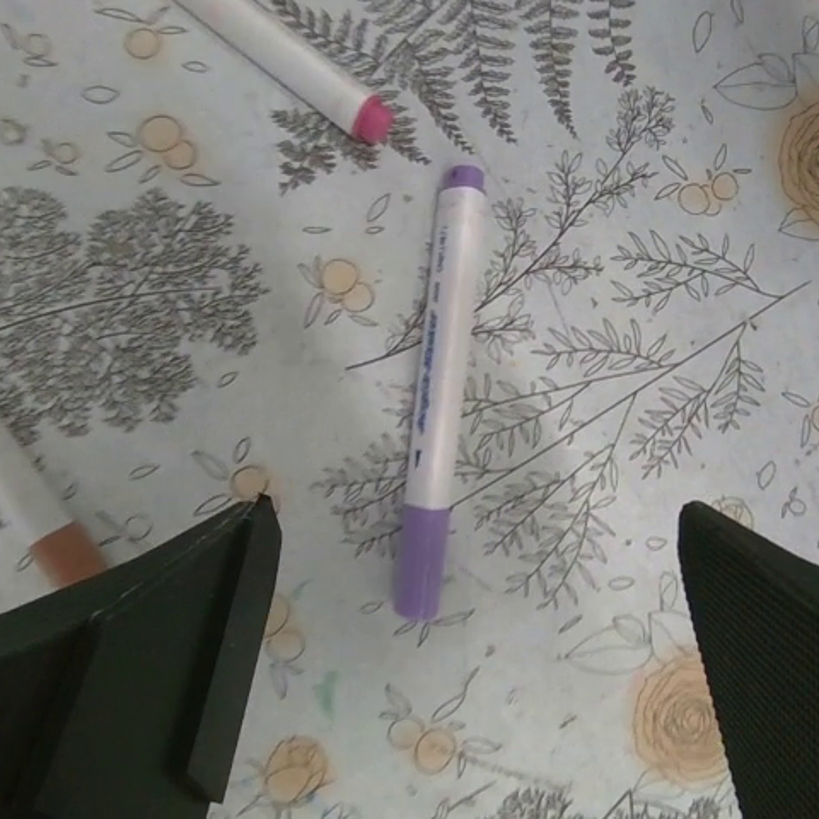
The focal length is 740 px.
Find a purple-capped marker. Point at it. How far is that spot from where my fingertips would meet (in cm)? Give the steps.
Where the fingertips would meet: at (473, 509), depth ≈ 14.9 cm
Purple-capped marker: at (435, 359), depth ≈ 20.0 cm
Forward = object depth - fingertip depth = 20.0 - 14.9 = 5.1 cm
Right of the fingertips ≈ -1.1 cm
Down from the fingertips ≈ -3.4 cm
Straight-line distance = √(forward² + right² + down²) = √(5.1² + (-1.1)² + (-3.4)²) = 6.2 cm
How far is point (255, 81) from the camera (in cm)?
19.7
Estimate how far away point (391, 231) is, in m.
0.203
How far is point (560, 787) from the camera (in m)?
0.213
